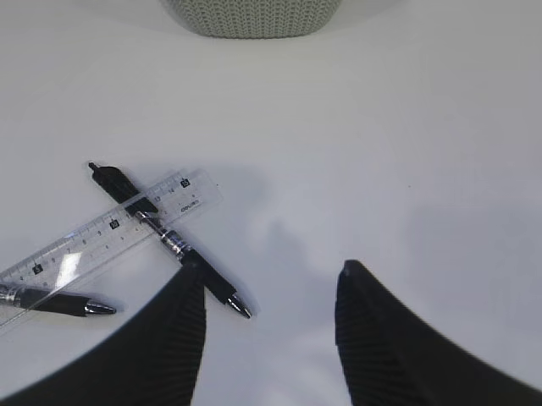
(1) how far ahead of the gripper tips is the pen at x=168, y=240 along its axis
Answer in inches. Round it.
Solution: 5 inches
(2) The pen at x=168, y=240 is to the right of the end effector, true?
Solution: no
